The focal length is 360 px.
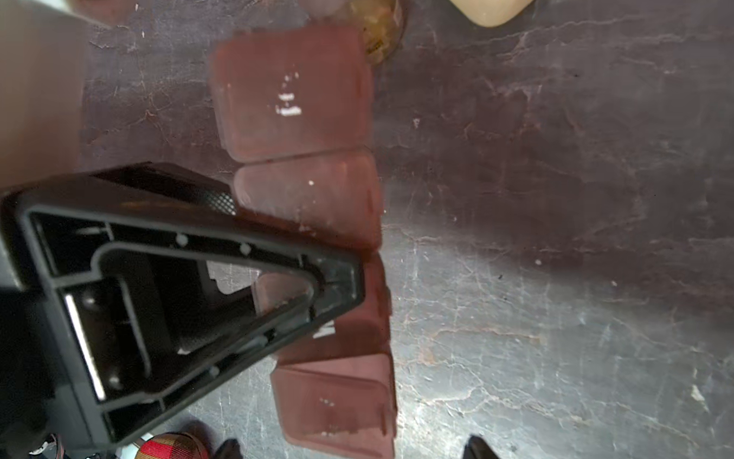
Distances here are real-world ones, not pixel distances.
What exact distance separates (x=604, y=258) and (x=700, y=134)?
0.074 meters

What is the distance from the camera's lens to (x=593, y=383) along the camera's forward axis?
20.5 centimetres

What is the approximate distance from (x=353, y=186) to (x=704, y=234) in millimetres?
202

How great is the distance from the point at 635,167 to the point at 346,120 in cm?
18.9

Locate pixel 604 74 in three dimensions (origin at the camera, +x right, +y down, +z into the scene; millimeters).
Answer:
(133, -81, 219)

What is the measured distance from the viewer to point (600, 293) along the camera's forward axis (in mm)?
209

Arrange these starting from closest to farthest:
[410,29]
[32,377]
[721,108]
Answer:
[32,377] < [721,108] < [410,29]

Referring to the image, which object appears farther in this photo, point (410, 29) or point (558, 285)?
point (410, 29)

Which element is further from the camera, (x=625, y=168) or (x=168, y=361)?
(x=625, y=168)

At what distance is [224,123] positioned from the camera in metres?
0.094

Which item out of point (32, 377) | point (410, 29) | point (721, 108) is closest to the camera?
point (32, 377)

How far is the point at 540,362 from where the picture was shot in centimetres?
21.5

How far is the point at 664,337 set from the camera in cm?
19.7

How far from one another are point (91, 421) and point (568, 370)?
0.224 meters

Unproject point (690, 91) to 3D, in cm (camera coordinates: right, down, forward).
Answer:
(16.9, -6.7, 20.5)

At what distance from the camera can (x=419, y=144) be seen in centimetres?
25.0

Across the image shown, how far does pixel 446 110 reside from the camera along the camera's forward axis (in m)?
0.246

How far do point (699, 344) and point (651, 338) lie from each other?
0.065 feet

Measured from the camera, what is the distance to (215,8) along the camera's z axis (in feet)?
1.054

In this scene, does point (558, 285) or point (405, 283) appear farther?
point (405, 283)

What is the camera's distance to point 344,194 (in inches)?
3.93

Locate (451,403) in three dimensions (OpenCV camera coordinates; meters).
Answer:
(0.053, 0.104, 0.228)

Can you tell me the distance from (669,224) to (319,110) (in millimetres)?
204
